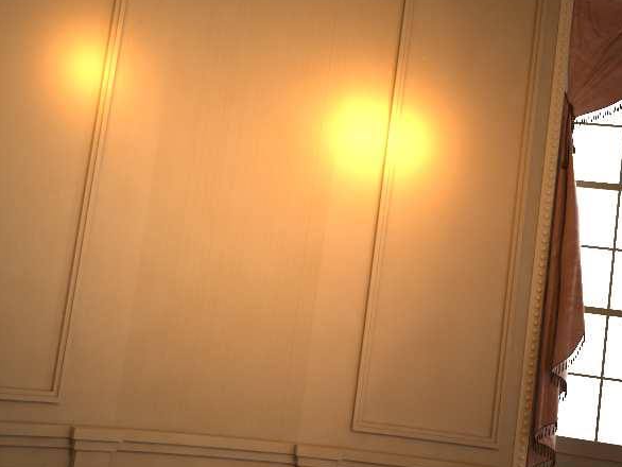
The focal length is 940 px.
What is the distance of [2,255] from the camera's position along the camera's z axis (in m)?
3.60

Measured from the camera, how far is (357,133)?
14.5 ft

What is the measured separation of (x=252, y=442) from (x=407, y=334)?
0.88 m

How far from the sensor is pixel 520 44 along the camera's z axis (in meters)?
4.59

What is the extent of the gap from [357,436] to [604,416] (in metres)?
1.24

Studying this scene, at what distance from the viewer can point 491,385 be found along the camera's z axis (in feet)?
14.5

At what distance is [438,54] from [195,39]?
1199mm

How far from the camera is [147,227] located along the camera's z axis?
3.97m

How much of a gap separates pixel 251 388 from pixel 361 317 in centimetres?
61

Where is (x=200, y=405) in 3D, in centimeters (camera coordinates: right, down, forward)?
(-48, 75, 407)

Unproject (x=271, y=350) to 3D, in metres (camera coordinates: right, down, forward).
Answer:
(-0.18, 0.52, 4.21)

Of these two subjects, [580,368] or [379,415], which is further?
[580,368]

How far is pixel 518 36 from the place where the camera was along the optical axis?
181 inches

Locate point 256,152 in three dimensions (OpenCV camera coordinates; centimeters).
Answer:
(-25, -37, 423)

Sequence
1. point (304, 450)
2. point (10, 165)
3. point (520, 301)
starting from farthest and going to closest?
point (520, 301) > point (304, 450) > point (10, 165)

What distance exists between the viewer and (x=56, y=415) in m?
3.75

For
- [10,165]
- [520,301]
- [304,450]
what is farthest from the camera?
[520,301]

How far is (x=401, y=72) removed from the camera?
14.7 feet

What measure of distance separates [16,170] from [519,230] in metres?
2.31

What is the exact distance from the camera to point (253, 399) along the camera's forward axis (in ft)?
13.7

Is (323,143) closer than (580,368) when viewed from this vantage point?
Yes

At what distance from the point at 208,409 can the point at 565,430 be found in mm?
1774

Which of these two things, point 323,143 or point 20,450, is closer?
point 20,450
